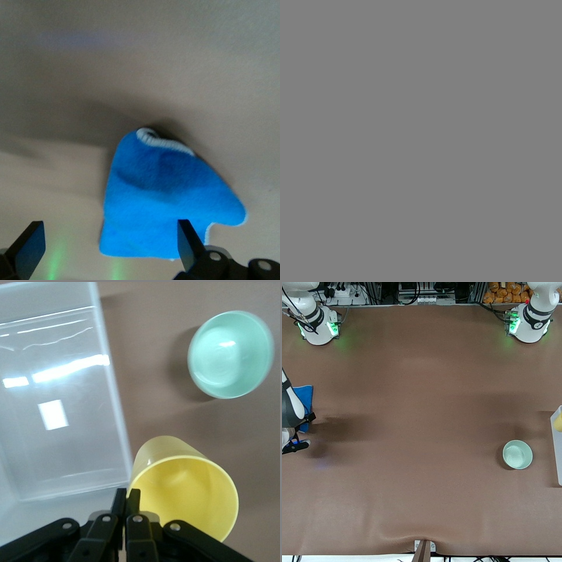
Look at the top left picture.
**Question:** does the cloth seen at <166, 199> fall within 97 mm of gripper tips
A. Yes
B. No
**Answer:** A

